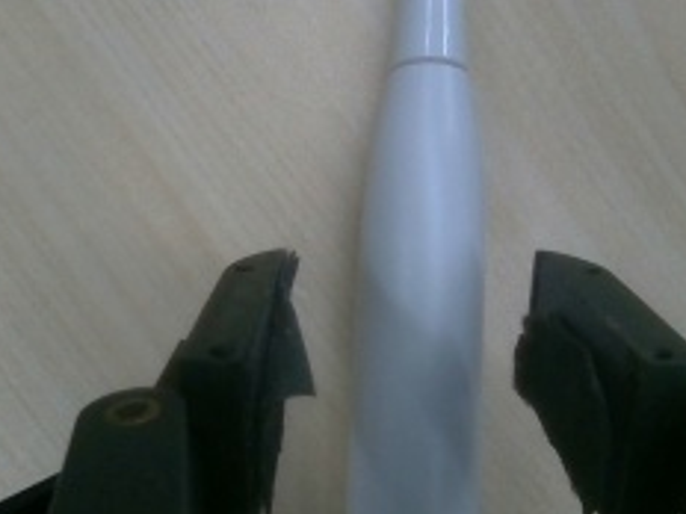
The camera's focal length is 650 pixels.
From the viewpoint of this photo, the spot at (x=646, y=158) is 148 mm away.
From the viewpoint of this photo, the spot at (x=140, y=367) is 138 mm away.
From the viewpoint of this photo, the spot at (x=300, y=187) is 142 mm away.
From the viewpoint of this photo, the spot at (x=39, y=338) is 137 mm away.
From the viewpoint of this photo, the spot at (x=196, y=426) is 70 mm away.
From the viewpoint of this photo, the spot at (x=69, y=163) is 140 mm away.
